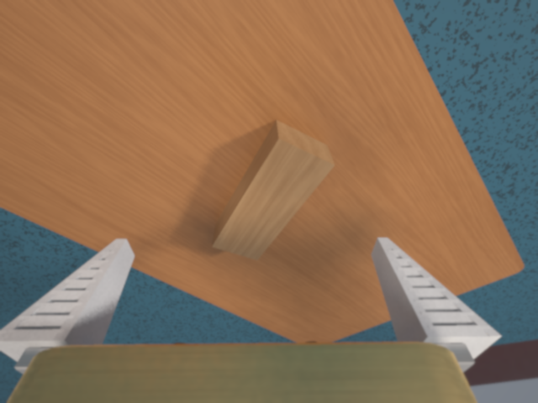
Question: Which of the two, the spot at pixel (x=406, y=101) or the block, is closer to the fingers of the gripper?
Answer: the block

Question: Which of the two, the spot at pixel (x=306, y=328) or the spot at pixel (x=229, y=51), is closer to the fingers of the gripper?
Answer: the spot at pixel (x=229, y=51)

